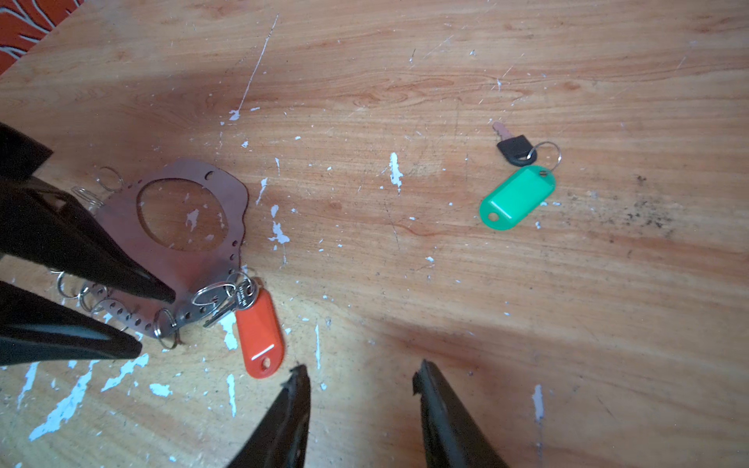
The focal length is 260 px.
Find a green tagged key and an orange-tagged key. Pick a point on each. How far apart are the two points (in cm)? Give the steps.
Green tagged key: pixel (529, 186), depth ≈ 15.4 cm
Orange-tagged key: pixel (261, 342), depth ≈ 14.7 cm
Offset across the image ≈ 17.5 cm
Depth offset = 15.4 − 14.7 = 0.7 cm
Total distance = √(offset across the image² + depth offset²) = √(17.5² + 0.7²) = 17.5 cm
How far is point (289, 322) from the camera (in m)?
0.152
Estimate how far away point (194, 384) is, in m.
0.147
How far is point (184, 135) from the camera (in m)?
0.259
